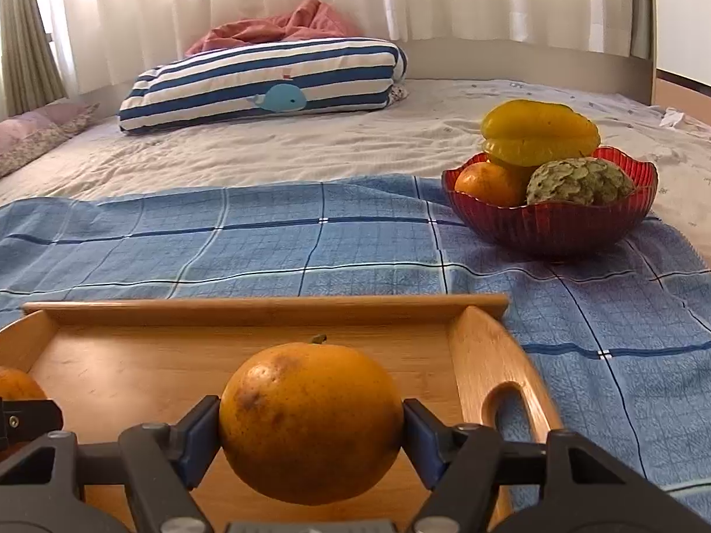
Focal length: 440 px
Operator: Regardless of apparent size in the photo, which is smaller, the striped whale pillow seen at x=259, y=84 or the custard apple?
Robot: The custard apple.
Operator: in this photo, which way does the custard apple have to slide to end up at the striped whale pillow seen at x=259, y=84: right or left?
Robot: Left.
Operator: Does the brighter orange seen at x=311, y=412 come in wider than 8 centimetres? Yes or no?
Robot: No.
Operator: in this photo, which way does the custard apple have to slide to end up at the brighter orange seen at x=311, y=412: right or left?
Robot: Left.
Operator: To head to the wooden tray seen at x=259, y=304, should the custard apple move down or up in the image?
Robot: Down.
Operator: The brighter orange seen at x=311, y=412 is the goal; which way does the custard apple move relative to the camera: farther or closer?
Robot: Closer.
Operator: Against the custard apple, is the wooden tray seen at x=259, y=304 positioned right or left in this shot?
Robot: Left.
